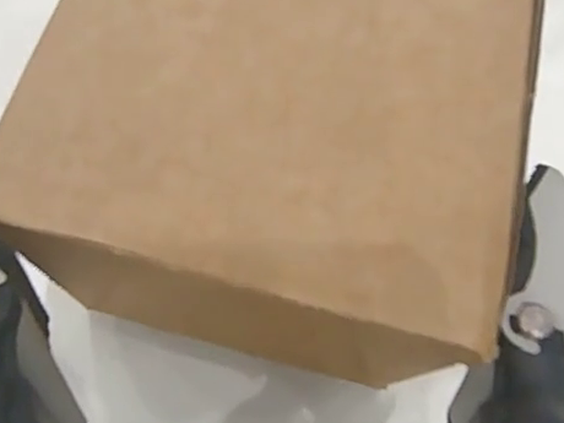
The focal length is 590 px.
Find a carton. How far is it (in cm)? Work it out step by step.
Position in the image: (271, 136)
Edges: (23, 72), (519, 176)
Apparent size = sqrt((519 - 23)**2 + (176 - 72)**2) = 507 px
Physical size ~ 8.1 cm
Distance from the camera = focal length * physical size / apparent size = 590 * 8.1 / 507 = 9.4 cm
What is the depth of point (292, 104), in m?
0.094
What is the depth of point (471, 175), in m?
0.089
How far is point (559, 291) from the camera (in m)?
0.093
